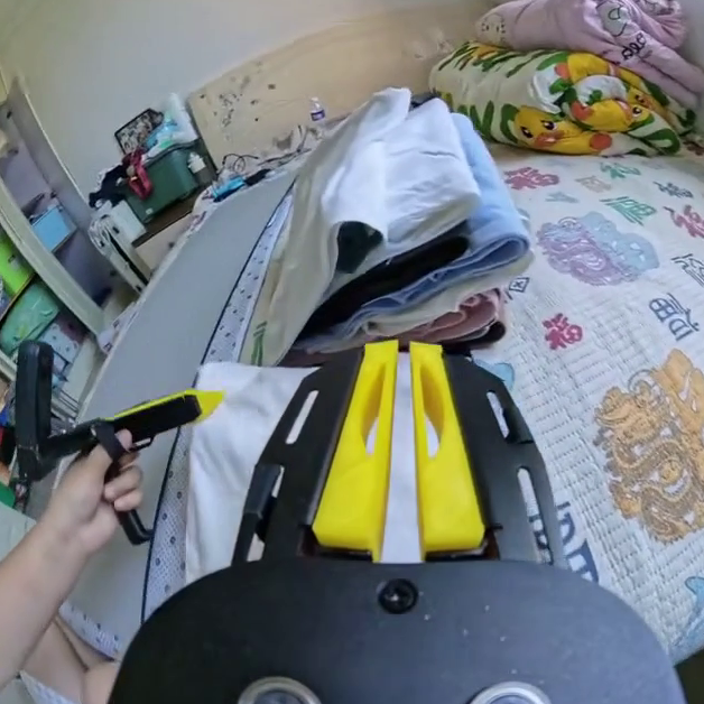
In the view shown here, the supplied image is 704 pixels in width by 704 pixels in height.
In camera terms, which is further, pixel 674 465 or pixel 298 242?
pixel 298 242

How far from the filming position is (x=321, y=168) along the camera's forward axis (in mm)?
469

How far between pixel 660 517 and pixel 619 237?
0.484 m

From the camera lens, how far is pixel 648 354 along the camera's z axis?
290 mm

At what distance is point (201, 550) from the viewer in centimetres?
35.0

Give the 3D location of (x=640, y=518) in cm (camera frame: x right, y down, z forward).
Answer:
(27.4, 16.5, 19.8)

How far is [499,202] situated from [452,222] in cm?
5.5

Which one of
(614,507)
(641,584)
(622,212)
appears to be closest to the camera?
(641,584)

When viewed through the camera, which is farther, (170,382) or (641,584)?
(170,382)

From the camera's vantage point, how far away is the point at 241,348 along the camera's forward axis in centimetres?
61.7

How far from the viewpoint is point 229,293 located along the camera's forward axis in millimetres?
785

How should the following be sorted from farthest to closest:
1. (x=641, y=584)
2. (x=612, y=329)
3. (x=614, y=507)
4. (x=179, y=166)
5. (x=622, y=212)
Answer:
(x=179, y=166) → (x=622, y=212) → (x=612, y=329) → (x=614, y=507) → (x=641, y=584)

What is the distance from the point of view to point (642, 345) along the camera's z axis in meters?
0.300

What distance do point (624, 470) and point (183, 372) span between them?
0.755 m

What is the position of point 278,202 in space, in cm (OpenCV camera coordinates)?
(-29.4, -56.5, 114.2)

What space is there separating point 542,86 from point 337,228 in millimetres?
824

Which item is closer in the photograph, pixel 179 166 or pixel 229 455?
pixel 229 455

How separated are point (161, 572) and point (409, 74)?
8.567 feet

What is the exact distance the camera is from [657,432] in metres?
0.235

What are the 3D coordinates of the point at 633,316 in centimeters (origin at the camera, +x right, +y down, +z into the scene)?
(38.6, -5.3, 32.6)

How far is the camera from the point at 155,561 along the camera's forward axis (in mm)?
366

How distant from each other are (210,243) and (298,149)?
92.8 cm

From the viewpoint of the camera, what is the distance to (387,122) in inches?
14.97
